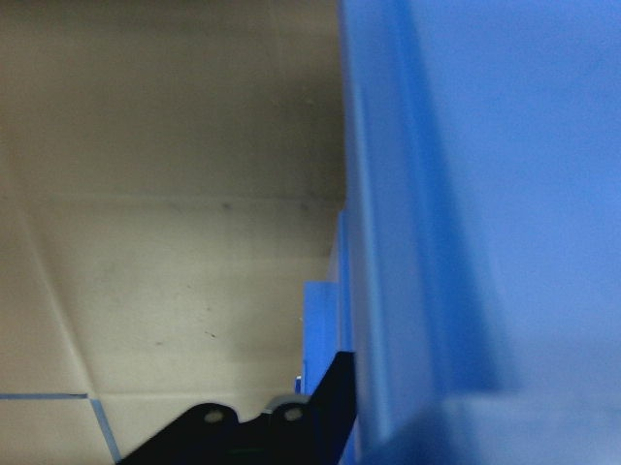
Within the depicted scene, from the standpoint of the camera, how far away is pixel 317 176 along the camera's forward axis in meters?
0.33

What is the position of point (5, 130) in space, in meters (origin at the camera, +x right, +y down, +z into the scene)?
(-0.200, -0.067, 0.290)

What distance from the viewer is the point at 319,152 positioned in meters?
0.32

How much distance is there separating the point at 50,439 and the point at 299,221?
0.39 meters

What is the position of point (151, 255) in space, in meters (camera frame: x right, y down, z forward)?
(-0.129, 0.018, 0.357)

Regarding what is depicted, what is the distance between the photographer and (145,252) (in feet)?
1.17

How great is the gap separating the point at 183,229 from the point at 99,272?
0.08 m

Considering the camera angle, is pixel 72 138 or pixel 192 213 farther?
pixel 192 213

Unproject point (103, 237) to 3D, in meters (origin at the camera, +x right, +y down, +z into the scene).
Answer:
(-0.162, 0.004, 0.344)

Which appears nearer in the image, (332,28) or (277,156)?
(332,28)

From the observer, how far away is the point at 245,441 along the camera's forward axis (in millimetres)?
102

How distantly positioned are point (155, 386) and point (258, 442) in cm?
39.5

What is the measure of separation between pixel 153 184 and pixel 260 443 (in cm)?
25.7

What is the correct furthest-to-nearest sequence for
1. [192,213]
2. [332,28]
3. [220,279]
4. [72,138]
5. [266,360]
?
1. [266,360]
2. [220,279]
3. [192,213]
4. [72,138]
5. [332,28]

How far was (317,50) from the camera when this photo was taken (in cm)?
27.8

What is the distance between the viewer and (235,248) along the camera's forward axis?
36.0 centimetres

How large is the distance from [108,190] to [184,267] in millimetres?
86

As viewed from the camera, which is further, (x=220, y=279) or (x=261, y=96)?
(x=220, y=279)

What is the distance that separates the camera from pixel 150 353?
16.66 inches

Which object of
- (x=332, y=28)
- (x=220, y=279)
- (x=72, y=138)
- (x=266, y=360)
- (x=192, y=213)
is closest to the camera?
(x=332, y=28)

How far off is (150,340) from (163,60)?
0.25 m

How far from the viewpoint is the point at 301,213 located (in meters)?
0.35

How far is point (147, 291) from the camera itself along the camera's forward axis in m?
0.38
